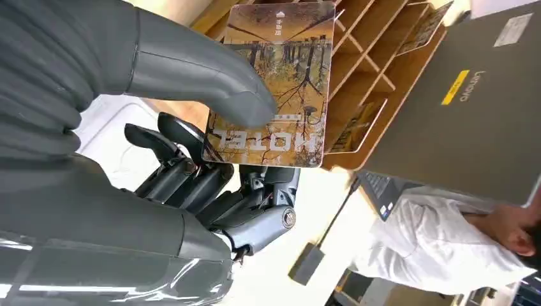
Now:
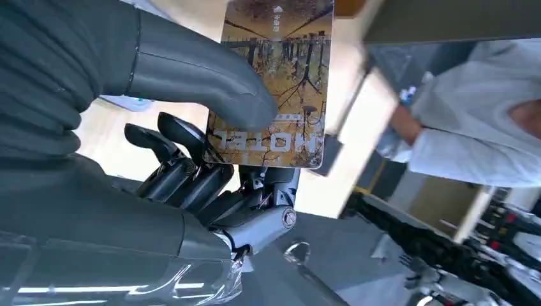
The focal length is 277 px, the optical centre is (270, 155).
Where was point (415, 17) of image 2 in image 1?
[397, 155]
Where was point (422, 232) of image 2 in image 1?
out of view
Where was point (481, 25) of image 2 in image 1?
[452, 179]
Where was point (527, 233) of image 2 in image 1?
out of view
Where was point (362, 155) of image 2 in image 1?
[340, 264]
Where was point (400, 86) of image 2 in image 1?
[380, 202]
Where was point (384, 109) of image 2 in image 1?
[364, 221]
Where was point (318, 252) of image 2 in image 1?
out of view
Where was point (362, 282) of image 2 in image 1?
out of view
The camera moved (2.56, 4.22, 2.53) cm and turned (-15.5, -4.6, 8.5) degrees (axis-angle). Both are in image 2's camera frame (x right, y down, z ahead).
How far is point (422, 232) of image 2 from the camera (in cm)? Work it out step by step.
Match in image 1: out of view, so can't triangulate
Estimated depth ≈ 188.1 cm
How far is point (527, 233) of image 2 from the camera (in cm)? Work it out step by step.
Match in image 1: out of view, so can't triangulate
Estimated depth ≈ 322.3 cm
